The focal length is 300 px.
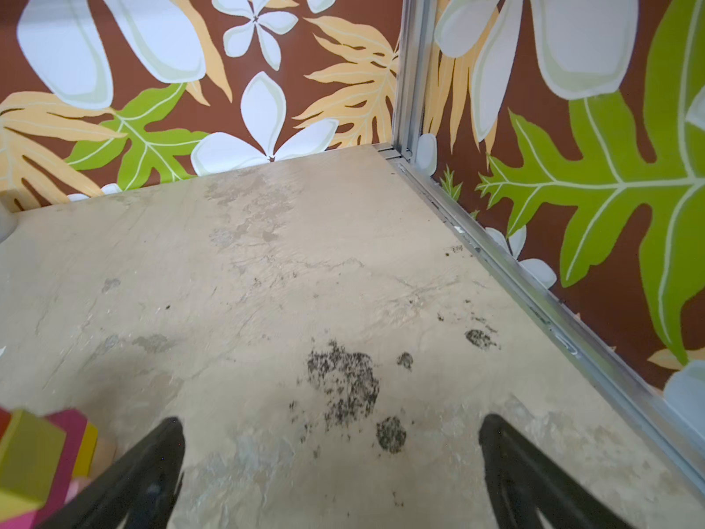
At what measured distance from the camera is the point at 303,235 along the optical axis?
1.033ft

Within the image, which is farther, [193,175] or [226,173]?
[193,175]

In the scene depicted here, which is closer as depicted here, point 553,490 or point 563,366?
point 553,490

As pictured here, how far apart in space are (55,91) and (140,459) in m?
0.460

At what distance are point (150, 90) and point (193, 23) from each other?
0.093 metres

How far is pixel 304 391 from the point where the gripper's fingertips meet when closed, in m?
0.114

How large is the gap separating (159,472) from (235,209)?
1.012 ft

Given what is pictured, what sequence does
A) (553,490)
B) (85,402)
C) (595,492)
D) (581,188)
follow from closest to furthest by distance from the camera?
(553,490)
(595,492)
(85,402)
(581,188)

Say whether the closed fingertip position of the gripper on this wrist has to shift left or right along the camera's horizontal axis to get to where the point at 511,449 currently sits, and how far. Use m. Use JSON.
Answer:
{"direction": "right", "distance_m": 0.049}

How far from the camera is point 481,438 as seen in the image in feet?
0.317

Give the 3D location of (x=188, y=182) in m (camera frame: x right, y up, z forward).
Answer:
(-0.228, 0.107, 0.395)

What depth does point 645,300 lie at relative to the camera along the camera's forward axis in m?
0.245

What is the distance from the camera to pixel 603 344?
0.280m

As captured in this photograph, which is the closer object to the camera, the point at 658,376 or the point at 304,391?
the point at 304,391

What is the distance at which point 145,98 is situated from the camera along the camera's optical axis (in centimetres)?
36.0

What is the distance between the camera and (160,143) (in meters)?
0.397

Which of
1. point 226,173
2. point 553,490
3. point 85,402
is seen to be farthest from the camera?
point 226,173

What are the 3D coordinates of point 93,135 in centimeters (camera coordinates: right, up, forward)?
(-34.2, 15.9, 36.4)

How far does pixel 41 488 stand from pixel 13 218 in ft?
1.237

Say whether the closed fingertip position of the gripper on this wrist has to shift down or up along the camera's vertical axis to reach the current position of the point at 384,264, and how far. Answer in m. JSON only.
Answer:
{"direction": "up", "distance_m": 0.050}

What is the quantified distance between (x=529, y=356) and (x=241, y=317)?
219 millimetres

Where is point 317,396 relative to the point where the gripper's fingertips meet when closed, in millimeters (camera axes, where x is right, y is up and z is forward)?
(-16, -33, 105)

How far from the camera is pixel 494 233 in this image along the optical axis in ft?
1.264

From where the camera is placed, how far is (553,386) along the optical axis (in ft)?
0.680

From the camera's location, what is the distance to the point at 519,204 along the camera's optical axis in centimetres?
33.7

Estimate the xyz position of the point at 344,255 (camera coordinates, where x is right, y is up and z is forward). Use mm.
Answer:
(-9, 9, 293)

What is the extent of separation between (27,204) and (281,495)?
0.514 meters
